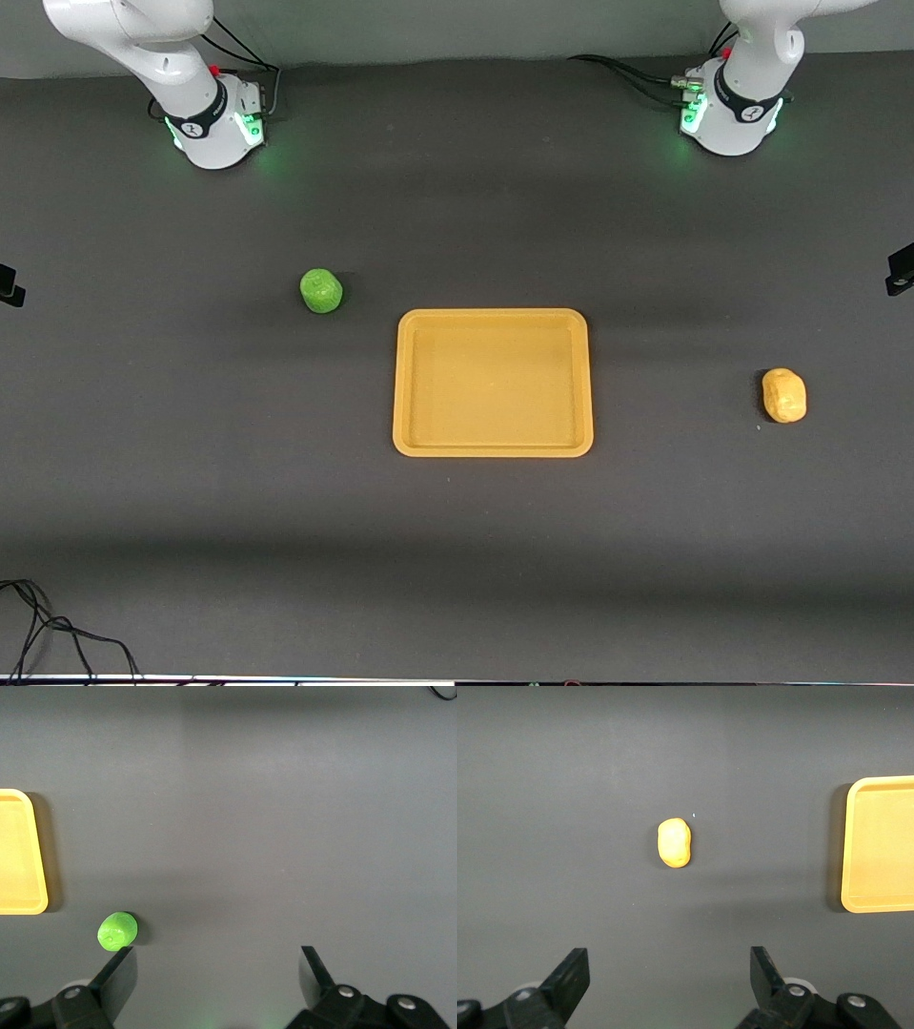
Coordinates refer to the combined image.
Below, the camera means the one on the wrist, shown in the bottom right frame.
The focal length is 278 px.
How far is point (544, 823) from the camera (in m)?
0.54
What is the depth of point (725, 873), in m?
0.56
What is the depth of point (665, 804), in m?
0.54
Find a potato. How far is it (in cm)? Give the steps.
Location: (674, 842)
Edges: (674, 817), (674, 867)
Apparent span = 867 - 817 = 50 px
Actual span ≈ 9.3 cm
Distance from the camera = focal length × actual span / apparent span = 278 × 9.3 / 50 = 51.7 cm
